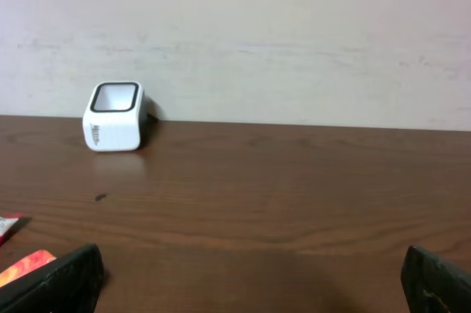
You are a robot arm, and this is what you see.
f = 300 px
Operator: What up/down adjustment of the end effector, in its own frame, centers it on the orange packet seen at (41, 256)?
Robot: down: 117 mm
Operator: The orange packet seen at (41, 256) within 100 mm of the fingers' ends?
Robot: no
